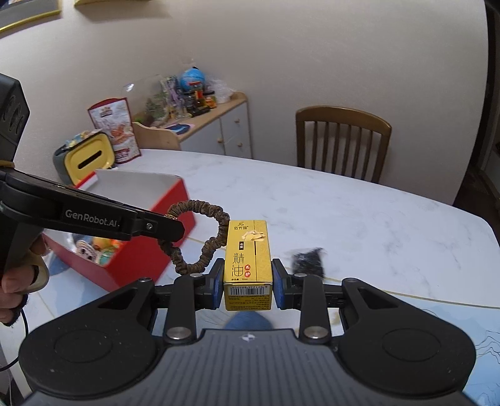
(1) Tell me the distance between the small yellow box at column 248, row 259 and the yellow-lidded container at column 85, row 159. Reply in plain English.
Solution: It's about 69.7 cm.
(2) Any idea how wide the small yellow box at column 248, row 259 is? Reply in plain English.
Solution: I'd say 2.7 cm.
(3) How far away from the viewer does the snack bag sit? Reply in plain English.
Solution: Roughly 65.8 cm.
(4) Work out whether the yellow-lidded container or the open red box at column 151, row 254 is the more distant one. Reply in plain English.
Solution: The yellow-lidded container is farther.
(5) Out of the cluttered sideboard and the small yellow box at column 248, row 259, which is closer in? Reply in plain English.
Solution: Should be the small yellow box.
